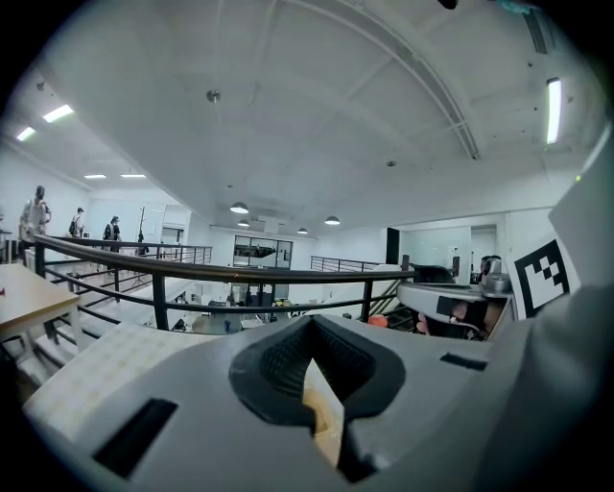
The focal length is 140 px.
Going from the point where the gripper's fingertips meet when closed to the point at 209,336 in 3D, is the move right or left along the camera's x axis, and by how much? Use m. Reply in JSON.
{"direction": "left", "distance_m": 0.409}

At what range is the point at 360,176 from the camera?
13.804 feet

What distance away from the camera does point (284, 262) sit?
7.466m

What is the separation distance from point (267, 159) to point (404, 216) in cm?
471.9

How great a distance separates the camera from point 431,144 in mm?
2497

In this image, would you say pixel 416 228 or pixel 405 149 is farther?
pixel 416 228

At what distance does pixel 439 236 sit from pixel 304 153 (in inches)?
222.56

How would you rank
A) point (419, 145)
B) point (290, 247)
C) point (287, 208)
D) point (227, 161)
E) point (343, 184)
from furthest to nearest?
point (290, 247) > point (287, 208) > point (343, 184) > point (227, 161) > point (419, 145)

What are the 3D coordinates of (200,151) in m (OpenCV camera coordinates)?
(-2.769, -2.324, 2.783)

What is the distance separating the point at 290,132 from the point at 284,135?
0.173m

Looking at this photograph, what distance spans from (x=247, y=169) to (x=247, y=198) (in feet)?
5.823

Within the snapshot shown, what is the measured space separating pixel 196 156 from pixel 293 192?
345.1 cm

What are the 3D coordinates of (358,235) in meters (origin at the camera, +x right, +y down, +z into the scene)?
(2.223, -0.355, 6.515)

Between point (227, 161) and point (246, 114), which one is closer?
point (246, 114)

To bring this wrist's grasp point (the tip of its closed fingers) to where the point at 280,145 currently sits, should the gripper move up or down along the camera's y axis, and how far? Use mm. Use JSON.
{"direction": "up", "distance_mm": 2517}

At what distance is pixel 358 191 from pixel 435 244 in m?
3.635

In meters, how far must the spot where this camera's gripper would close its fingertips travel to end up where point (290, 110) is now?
3.509

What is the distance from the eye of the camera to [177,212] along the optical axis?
13.793 ft

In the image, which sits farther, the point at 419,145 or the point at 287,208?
the point at 287,208

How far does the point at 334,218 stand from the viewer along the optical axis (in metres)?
5.402

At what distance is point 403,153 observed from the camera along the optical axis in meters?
3.011

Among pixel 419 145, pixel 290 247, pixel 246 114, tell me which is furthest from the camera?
pixel 290 247

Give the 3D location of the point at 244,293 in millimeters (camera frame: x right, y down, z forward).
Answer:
(-3866, 2936, 7873)

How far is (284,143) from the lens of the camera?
316.6 centimetres

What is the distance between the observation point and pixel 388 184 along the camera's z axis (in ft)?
14.051

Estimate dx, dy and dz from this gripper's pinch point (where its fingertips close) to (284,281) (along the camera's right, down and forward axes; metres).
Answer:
(-0.155, 0.162, 0.705)

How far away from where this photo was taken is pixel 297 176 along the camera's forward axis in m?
4.485
